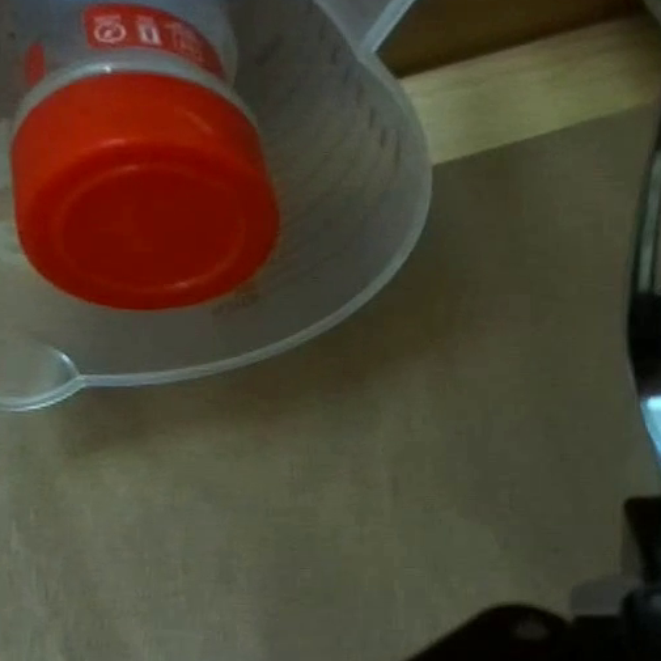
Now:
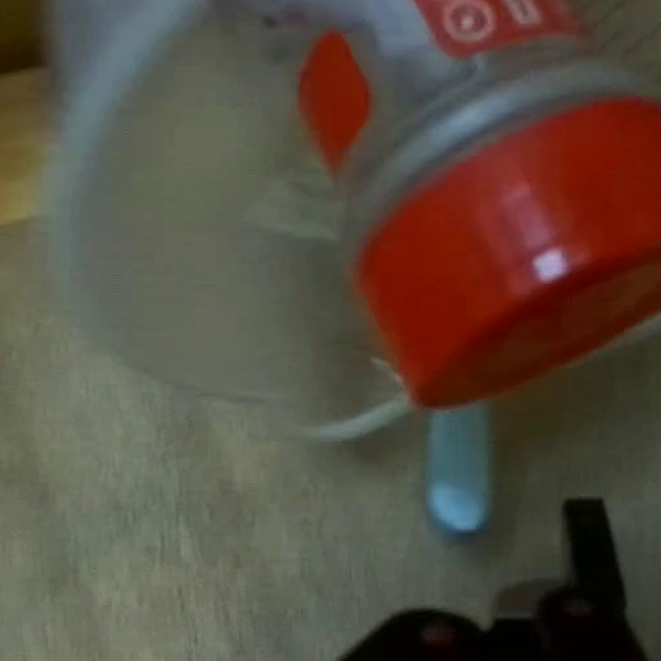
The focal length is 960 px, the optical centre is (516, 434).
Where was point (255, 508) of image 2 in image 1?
[72, 507]
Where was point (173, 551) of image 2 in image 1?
[6, 546]
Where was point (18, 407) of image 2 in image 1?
out of view
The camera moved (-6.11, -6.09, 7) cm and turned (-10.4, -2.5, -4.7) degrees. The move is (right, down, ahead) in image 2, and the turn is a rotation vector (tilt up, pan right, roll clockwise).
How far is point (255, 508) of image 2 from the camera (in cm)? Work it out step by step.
Same point in image 1: (72, 507)
Lens distortion: small
With the camera's turn undone = (72, 507) rotated by (10.4, 2.5, 4.7) degrees = (122, 298)
Shift in y = 298 - 508 = -210 px
Pixels from centre = 298 - 434 = -136 px
Depth = (focal length * move down - pixels from centre * move ahead) / shift = (960 * (-6.09) - (-136) * 7) / (-210) = (-5846.4 - (-952)) / (-210) = -4894.4 / (-210) = 23.3 cm
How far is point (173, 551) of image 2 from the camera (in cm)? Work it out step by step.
Same point in image 1: (6, 546)
Lens distortion: small
With the camera's turn undone = (6, 546) rotated by (10.4, 2.5, 4.7) degrees = (59, 331)
Shift in y = 331 - 551 = -220 px
Pixels from centre = 331 - 434 = -103 px
Depth = (focal length * move down - pixels from centre * move ahead) / shift = (960 * (-6.09) - (-103) * 7) / (-220) = (-5846.4 - (-721)) / (-220) = -5125.4 / (-220) = 23.3 cm
